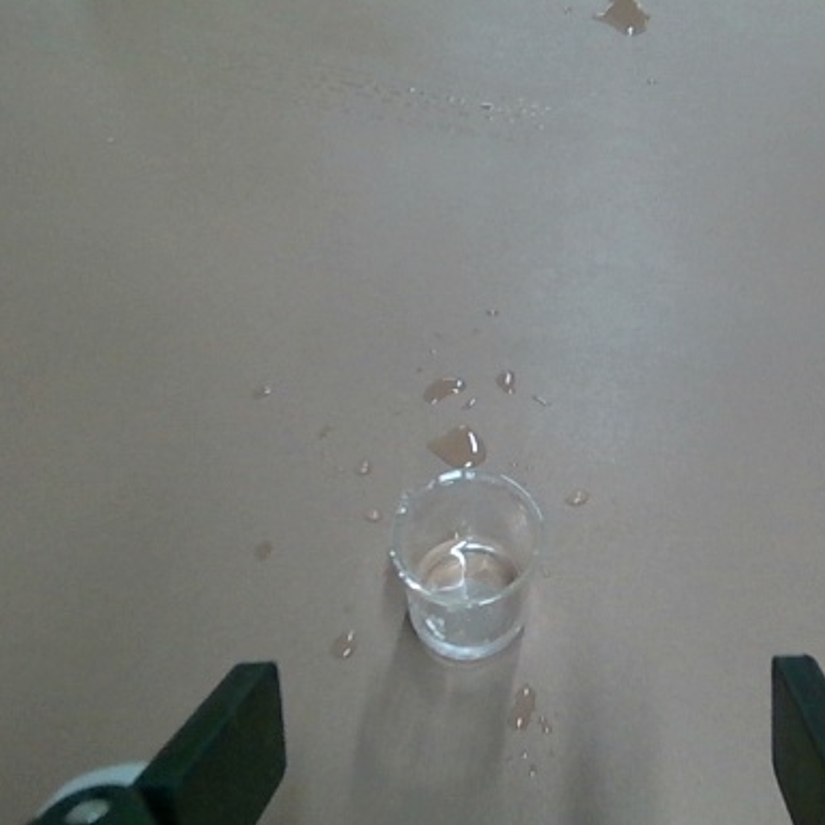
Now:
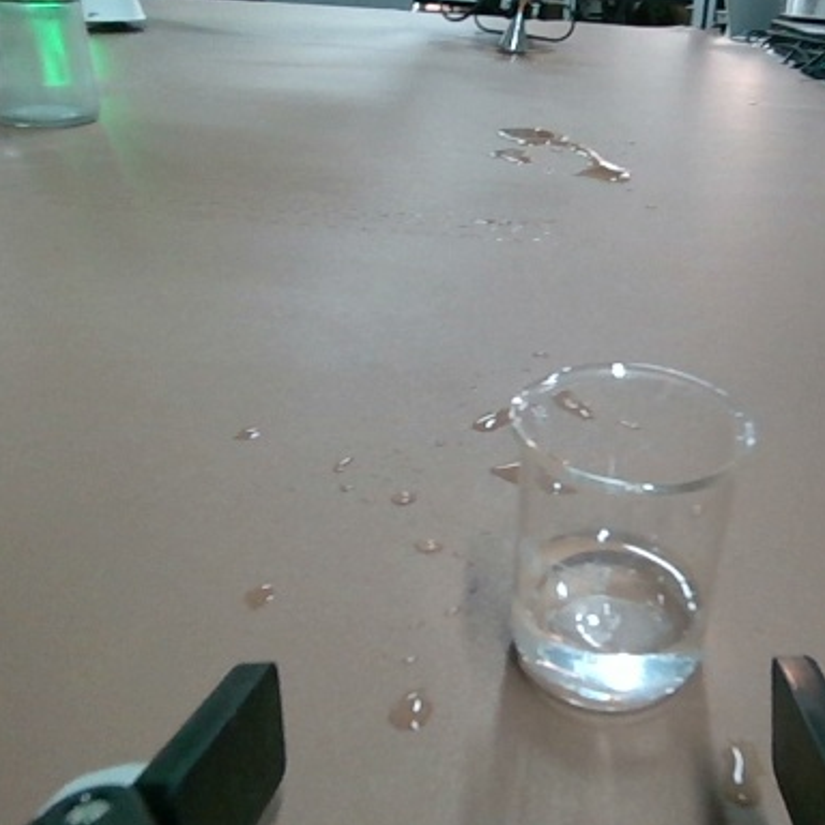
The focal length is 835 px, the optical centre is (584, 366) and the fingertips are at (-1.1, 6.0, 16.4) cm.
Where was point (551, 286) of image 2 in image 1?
[524, 216]
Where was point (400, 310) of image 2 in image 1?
[388, 243]
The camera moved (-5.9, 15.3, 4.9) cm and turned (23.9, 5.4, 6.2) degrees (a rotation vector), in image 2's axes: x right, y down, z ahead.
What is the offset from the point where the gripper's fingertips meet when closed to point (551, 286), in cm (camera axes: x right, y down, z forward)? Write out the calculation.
In image 1: (524, 216)
Lens distortion: small
Corrected for the turn = (524, 216) rotated by (-23.9, -5.4, -6.2) degrees = (445, 582)
Disparity in y = 582 − 286 = 296 px
Pixels from centre = 582 − 366 = 216 px
Depth = (focal length × move down − pixels from centre × move ahead) / disparity = (835 × 15.3 − 216 × 4.9) / 296 = (12775.5 − 1058.4) / 296 = 11717.1 / 296 = 39.6 cm
Right of the camera = (x − centre x) × depth / focal length = (551 − 584) × 39.6 / 835 = -1.6 cm
Down from the camera = (y − centre y) × depth / focal length = (286 − 366) × 39.6 / 835 = -3.8 cm
Offset = (right, down, depth) − fingertips = (-1.6, -3.8, 39.6) − (-1.1, 6.0, 16.4) = (-0.5, -9.8, 23.2) cm
Would closing now pinch that exact spot? no
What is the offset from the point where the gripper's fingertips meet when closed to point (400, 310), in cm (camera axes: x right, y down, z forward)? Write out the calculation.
In image 1: (388, 243)
Lens distortion: small
Corrected for the turn = (388, 243) rotated by (-23.9, -5.4, -6.2) degrees = (301, 627)
Disparity in y = 627 − 310 = 317 px
Pixels from centre = 627 − 366 = 261 px
Depth = (focal length × move down − pixels from centre × move ahead) / disparity = (835 × 15.3 − 261 × 4.9) / 317 = (12775.5 − 1278.9) / 317 = 11496.6 / 317 = 36.3 cm
Right of the camera = (x − centre x) × depth / focal length = (400 − 584) × 36.3 / 835 = -8.0 cm
Down from the camera = (y − centre y) × depth / focal length = (310 − 366) × 36.3 / 835 = -2.4 cm
Offset = (right, down, depth) − fingertips = (-8.0, -2.4, 36.3) − (-1.1, 6.0, 16.4) = (-6.9, -8.4, 19.9) cm
Would closing now pinch that exact spot? no
